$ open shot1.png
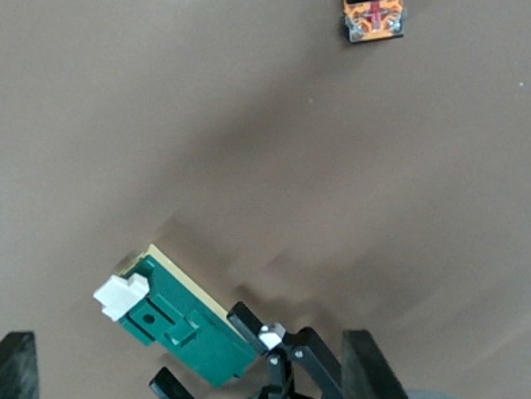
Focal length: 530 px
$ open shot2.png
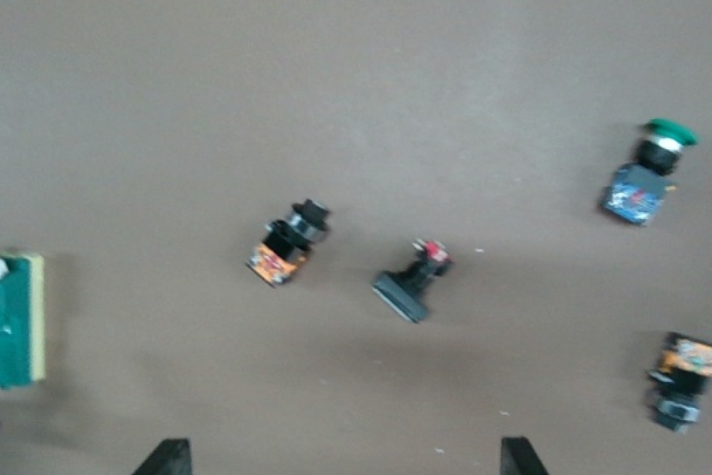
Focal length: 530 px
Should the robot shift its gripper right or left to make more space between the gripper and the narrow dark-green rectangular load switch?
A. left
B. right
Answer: B
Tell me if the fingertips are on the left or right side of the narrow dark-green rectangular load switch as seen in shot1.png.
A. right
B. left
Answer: A
